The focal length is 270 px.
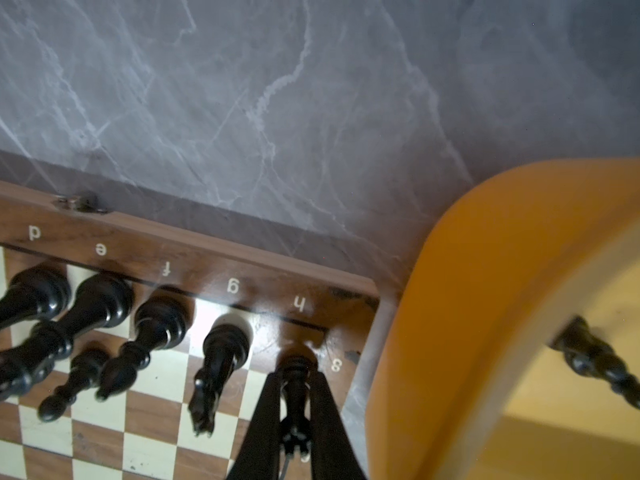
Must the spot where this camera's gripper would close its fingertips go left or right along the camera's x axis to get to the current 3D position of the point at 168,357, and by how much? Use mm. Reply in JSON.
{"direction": "left", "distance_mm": 53}

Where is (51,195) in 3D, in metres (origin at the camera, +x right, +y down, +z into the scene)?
(-0.110, -0.017, 0.099)

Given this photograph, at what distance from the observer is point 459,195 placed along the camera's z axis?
0.106 m

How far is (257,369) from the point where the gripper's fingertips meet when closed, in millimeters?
22

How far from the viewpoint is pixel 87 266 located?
95 mm

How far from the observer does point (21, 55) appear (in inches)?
3.36

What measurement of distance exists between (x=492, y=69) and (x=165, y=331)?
140 mm

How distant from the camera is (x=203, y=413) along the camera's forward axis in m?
0.080

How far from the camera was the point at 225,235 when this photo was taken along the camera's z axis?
10.8cm

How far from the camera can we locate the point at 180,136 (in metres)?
0.096

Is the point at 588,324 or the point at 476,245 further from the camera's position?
the point at 588,324

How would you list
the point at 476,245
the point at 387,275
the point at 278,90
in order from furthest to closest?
1. the point at 387,275
2. the point at 278,90
3. the point at 476,245

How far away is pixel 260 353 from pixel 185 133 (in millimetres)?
85

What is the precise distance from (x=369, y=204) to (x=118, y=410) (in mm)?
141

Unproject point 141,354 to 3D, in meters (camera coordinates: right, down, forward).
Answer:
(-0.058, 0.035, 0.082)

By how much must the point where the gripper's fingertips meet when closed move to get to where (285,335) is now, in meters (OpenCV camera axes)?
(-0.004, -0.013, 0.011)

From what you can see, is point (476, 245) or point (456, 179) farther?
point (456, 179)

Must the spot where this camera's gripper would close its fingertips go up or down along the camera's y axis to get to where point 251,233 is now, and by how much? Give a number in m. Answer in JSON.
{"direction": "up", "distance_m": 0.050}

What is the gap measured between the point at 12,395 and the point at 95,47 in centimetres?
10.5

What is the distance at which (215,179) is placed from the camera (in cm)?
10.1

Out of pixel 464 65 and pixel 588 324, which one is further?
pixel 588 324

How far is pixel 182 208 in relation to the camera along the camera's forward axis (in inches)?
4.11

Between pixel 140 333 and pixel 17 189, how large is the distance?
7.6 cm

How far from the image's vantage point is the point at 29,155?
9.6cm

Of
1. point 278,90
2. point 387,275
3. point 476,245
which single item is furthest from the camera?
point 387,275

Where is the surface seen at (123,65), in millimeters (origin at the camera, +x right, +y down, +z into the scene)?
(-70, -58, 88)

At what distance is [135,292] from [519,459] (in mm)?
192
